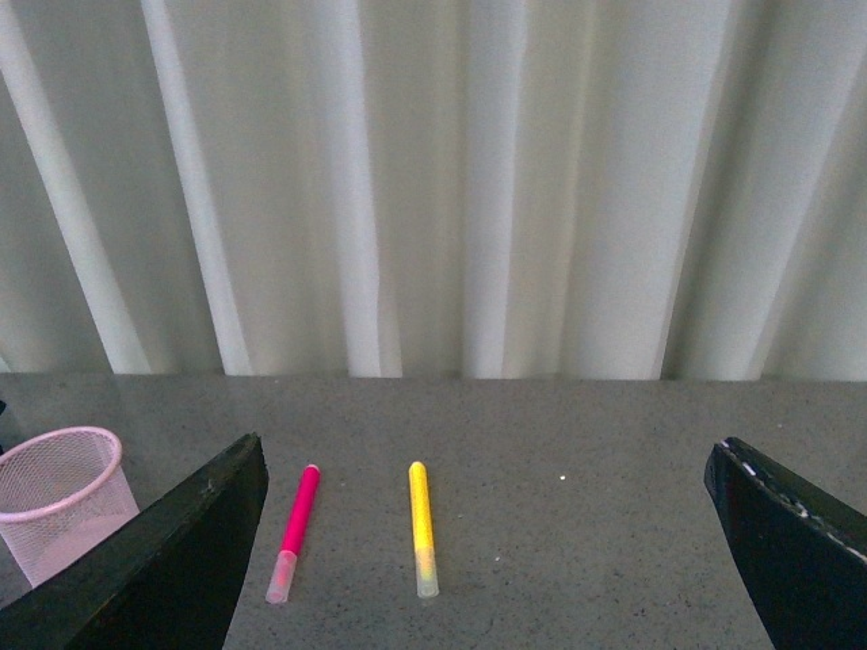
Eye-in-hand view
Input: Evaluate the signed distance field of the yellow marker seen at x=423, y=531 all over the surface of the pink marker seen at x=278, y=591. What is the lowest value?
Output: 3.3 inches.
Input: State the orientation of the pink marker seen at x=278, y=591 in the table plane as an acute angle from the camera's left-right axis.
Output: 90°.
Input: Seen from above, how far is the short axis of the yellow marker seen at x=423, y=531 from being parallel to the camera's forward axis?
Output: 85°.
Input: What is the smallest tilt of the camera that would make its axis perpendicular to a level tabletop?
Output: 62°.
